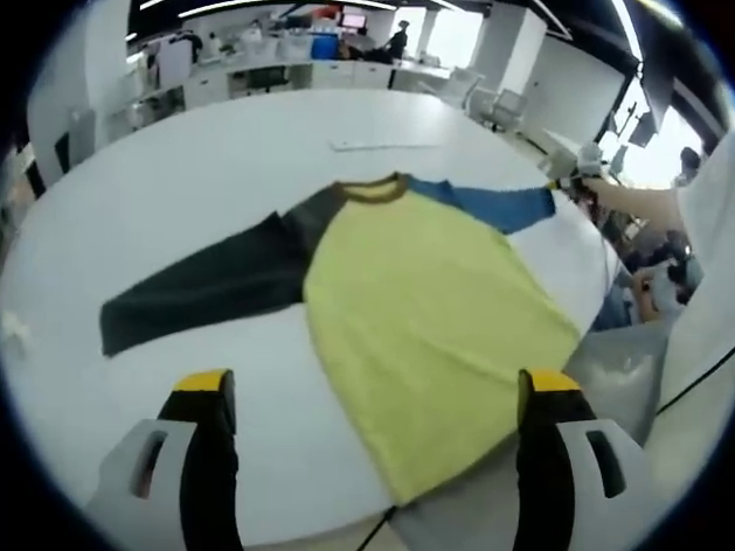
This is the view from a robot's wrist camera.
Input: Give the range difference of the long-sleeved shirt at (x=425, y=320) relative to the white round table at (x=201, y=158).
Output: -14 cm
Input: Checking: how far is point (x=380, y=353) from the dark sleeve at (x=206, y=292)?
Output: 21 cm
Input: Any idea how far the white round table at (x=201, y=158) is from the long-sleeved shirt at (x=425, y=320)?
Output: 56 cm
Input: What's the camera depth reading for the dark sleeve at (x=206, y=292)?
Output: 25 cm
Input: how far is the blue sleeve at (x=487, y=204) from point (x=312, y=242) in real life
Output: 36 cm
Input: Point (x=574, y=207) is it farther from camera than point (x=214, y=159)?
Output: Yes
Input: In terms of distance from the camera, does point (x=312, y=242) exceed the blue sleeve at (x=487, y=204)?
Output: No
